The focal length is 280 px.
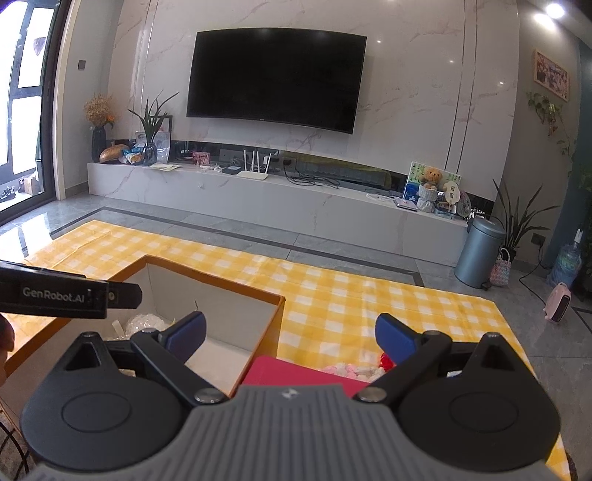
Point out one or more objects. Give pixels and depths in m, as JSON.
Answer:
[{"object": "checked cloth", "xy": [333, 296], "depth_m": 0.527}]

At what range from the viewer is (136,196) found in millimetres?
1970

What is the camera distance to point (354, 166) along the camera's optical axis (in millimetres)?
1815

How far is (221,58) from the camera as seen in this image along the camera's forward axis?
1547 millimetres

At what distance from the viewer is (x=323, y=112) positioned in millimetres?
1599

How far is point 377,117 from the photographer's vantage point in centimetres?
162.7

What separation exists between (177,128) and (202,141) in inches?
10.56

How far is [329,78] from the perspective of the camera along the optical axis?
149.4 centimetres

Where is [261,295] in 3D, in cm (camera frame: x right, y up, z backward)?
(-3.6, -5.4, -32.2)

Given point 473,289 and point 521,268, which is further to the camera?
point 521,268

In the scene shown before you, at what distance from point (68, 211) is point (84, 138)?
0.787 meters

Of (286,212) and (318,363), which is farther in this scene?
(286,212)

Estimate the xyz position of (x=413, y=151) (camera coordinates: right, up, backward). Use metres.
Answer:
(0.824, 0.658, -1.667)

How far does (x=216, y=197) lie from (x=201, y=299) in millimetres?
1580

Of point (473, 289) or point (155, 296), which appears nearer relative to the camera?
point (155, 296)

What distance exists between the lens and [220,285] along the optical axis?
335 mm

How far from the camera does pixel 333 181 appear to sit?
6.179 ft

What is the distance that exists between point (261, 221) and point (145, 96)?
1.514 metres
